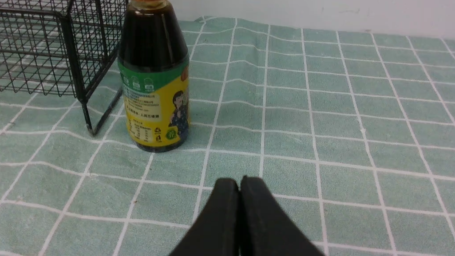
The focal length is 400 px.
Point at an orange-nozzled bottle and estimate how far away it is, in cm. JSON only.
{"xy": [155, 56], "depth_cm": 30.5}
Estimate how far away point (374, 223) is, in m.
0.31
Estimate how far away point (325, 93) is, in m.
0.45
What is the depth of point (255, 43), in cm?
52.9
